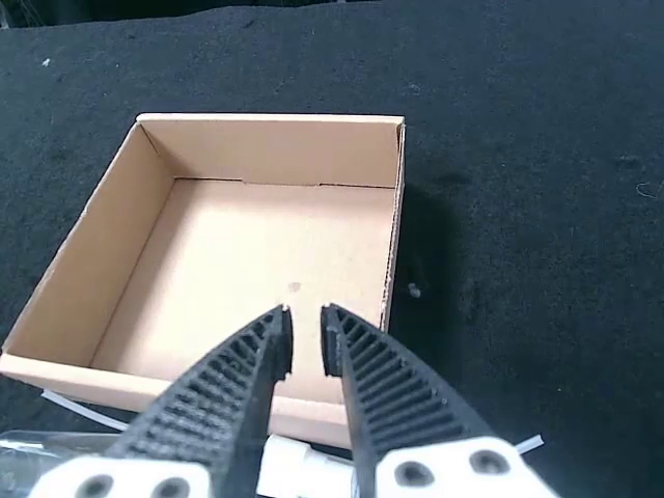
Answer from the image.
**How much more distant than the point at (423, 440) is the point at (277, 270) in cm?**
16.6 cm

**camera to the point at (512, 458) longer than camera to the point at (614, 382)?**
No

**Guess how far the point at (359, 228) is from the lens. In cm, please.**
25.5 cm

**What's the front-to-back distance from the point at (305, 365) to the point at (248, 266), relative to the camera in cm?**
3.4 cm

